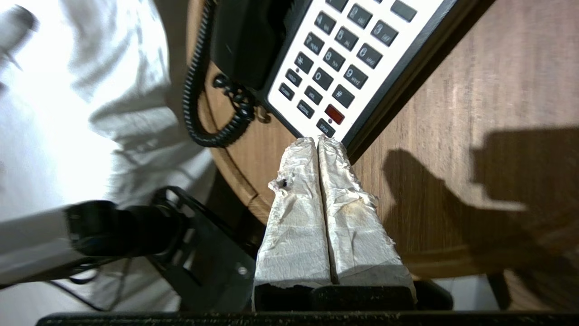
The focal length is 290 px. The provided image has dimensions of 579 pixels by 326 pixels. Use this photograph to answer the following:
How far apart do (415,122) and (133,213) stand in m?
0.445

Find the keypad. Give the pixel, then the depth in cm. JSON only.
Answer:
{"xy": [339, 59], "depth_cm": 19.2}

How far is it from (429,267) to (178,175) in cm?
55.9

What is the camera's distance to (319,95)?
208mm

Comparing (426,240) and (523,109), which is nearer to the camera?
(523,109)

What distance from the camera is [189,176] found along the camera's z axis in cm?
65.9

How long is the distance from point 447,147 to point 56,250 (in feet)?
1.479

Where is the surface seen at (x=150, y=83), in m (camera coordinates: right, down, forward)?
(-0.214, -0.126, 0.447)

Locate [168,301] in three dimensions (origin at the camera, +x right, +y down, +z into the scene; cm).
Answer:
(-36.2, 40.7, 86.0)

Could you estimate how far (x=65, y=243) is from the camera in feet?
1.230

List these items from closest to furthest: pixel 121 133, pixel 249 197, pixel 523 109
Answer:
pixel 523 109 → pixel 249 197 → pixel 121 133

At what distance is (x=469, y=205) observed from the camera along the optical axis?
19.3cm

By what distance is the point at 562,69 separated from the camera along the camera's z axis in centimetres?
16.1

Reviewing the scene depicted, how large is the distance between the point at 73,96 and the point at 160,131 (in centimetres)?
13.5

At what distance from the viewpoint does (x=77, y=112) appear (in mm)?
442

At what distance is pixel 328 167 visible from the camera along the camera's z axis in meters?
0.104

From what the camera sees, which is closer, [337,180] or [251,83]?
[337,180]

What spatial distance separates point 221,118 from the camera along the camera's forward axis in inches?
12.77
